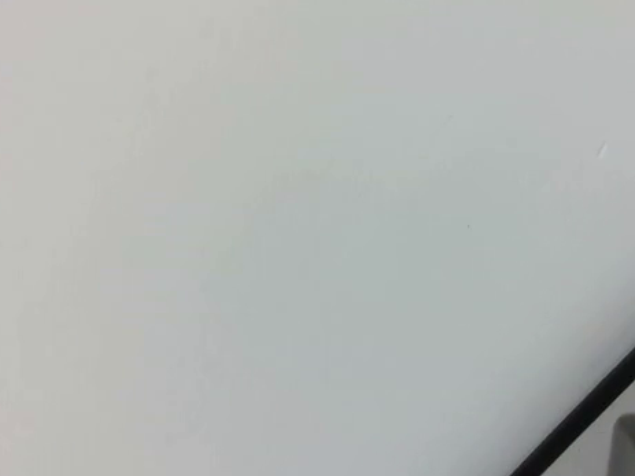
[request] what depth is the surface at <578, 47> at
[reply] That's 28.8 centimetres.
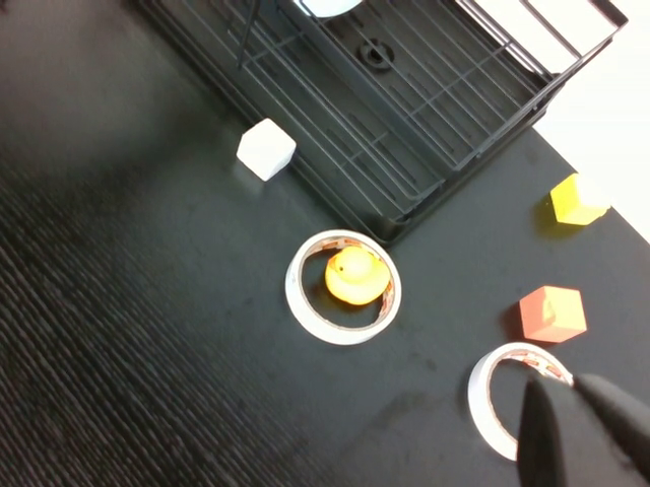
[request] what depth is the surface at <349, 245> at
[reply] That's 50.9 centimetres.
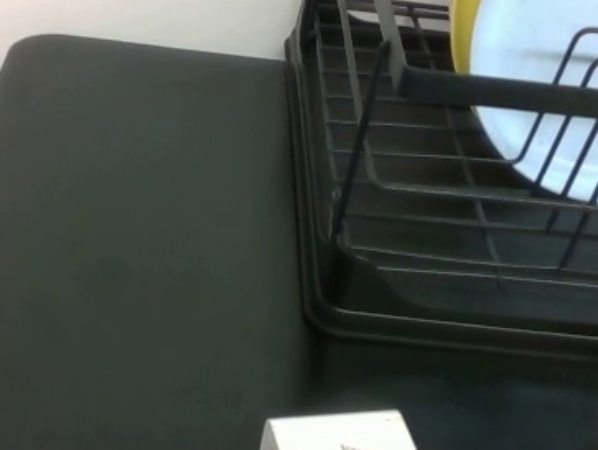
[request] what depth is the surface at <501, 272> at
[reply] That's 48.8 centimetres.
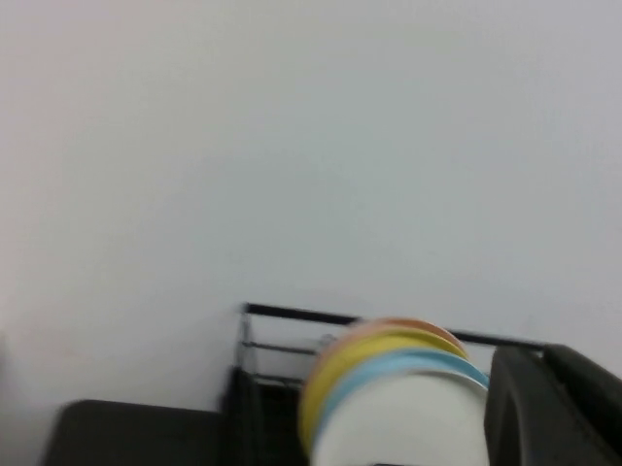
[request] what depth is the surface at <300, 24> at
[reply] That's 57.2 centimetres.
